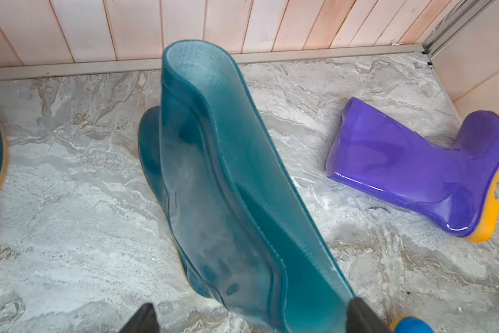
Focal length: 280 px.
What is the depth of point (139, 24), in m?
0.417
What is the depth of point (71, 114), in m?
0.403
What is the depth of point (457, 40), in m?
0.632
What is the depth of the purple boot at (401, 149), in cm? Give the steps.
Real size ≈ 26.4 cm
Opposite edges: (339, 129), (497, 181)
Size in pixels = √((497 - 339)² + (181 - 129)²) = 166 px
Distance = focal length × real size / size in pixels = 280 × 26.4 / 166 = 44.5 cm
